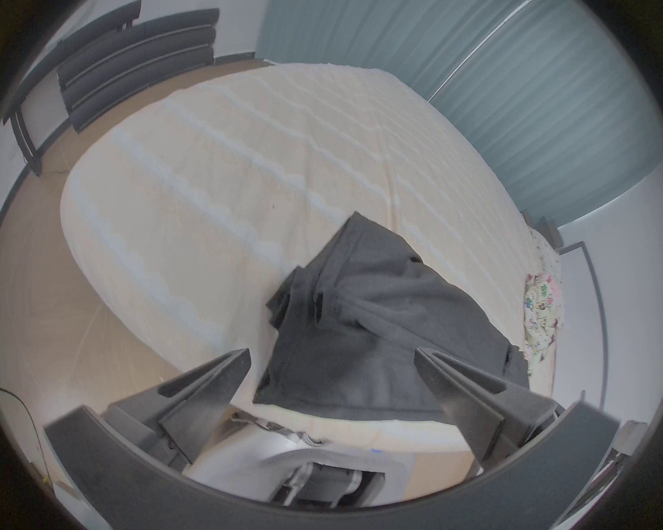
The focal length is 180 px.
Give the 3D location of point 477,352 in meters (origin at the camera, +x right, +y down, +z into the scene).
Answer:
(0.215, 0.128, 0.201)

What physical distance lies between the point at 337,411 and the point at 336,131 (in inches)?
13.64

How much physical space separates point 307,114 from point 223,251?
0.814 ft

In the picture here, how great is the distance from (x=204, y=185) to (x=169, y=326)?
122 mm

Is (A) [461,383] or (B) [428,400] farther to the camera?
(B) [428,400]

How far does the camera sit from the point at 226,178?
0.477 feet

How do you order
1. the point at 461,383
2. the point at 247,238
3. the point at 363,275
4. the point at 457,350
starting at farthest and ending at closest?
the point at 457,350 > the point at 363,275 > the point at 247,238 > the point at 461,383

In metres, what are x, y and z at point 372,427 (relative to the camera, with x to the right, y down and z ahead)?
(0.040, 0.153, 0.130)

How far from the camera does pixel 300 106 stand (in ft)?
0.748

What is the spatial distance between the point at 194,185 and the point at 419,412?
317mm

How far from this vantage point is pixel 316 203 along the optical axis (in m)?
0.176

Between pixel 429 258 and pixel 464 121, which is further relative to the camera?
pixel 464 121

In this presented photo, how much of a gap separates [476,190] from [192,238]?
26.66 inches

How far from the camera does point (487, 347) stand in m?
0.216

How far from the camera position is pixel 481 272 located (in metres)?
0.283

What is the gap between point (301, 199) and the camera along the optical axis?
171 millimetres

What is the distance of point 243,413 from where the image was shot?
0.345ft

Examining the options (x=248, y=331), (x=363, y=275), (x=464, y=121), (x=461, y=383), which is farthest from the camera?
(x=464, y=121)

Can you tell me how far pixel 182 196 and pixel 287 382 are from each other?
17.3 cm

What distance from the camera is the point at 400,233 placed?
209 mm

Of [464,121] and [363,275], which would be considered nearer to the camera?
[363,275]

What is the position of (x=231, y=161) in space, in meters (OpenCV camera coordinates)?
(-0.100, -0.105, 0.153)

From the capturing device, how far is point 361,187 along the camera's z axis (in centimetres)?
21.1
